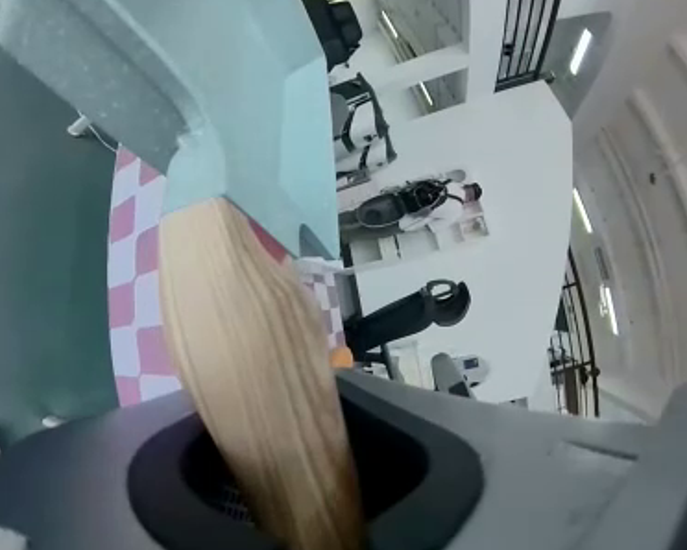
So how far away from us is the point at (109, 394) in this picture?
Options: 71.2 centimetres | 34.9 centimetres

71.2 centimetres

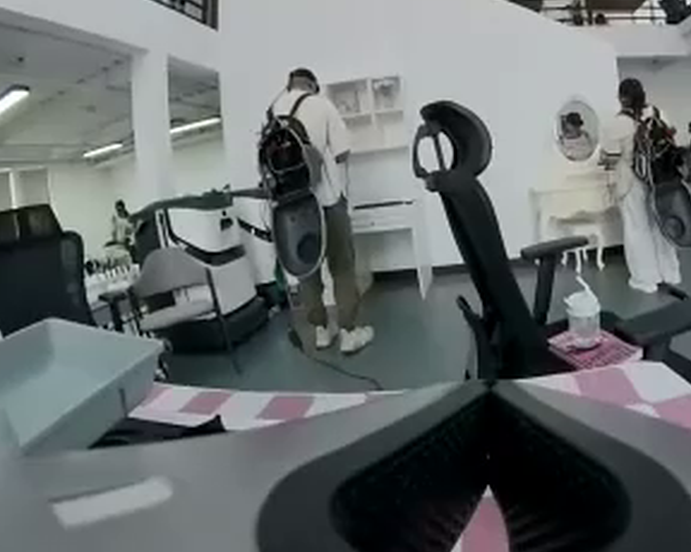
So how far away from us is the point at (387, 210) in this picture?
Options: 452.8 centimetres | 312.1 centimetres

312.1 centimetres

